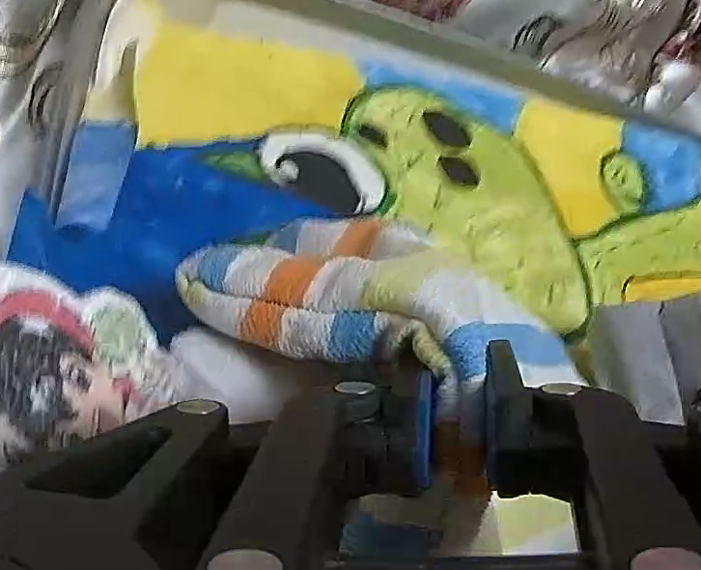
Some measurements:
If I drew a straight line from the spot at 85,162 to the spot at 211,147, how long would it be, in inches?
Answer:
about 2.6 in
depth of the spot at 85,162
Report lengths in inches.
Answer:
about 7.2 in
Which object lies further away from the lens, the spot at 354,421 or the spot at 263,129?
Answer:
the spot at 263,129
